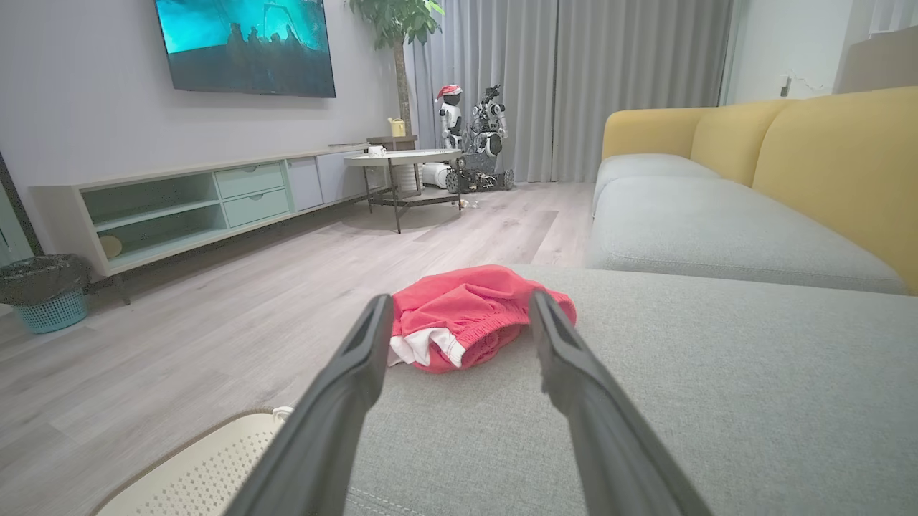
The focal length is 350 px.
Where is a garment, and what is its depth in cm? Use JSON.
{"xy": [466, 314], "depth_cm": 36.2}
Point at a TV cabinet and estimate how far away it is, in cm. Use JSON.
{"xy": [193, 201], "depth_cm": 170.1}
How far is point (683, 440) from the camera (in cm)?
26.8
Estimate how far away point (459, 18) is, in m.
3.54
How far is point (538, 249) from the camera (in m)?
1.82
